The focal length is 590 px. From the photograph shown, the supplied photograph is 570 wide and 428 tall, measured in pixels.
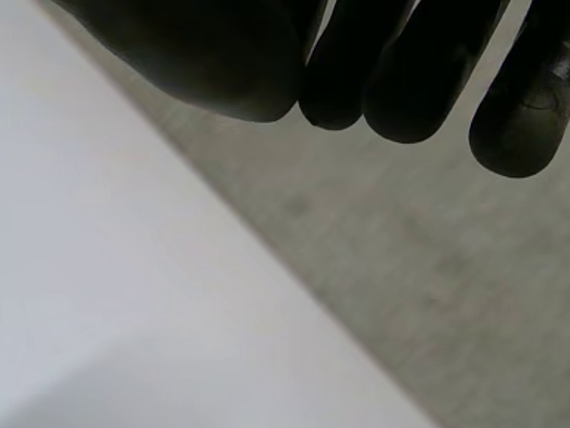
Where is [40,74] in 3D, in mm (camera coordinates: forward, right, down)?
(673, -276, -159)

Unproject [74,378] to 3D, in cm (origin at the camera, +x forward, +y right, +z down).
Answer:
(41.3, -14.1, 11.1)

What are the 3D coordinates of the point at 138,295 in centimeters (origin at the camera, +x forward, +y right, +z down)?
(52.0, -12.5, 7.0)

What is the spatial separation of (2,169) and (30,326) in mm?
165

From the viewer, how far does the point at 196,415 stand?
1.516 feet

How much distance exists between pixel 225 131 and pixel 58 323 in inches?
15.02

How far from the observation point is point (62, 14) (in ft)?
2.631

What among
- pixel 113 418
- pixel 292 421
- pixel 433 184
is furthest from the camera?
pixel 433 184

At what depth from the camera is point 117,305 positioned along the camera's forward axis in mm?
494

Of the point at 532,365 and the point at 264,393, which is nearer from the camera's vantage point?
the point at 264,393

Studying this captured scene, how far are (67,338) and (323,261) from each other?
0.377m

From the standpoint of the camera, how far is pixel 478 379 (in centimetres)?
71.7

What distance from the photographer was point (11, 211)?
1.609ft

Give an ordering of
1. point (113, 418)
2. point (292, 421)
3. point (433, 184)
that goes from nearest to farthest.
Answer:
1. point (113, 418)
2. point (292, 421)
3. point (433, 184)

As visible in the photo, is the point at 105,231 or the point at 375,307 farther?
the point at 375,307

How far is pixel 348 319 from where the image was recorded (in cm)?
75.4

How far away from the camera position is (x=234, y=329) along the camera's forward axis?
578 mm

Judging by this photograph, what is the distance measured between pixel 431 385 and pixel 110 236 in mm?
437

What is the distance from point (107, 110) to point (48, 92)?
8.2cm

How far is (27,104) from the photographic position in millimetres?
614

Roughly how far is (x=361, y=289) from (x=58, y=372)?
0.416m

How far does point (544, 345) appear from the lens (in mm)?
685
